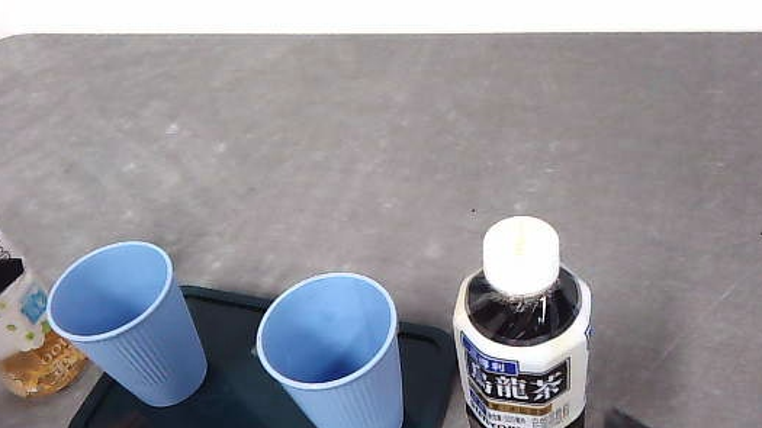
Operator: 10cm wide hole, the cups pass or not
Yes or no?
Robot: yes
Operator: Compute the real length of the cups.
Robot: 11.8cm
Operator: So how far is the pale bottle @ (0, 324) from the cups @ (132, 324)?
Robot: 11.4cm
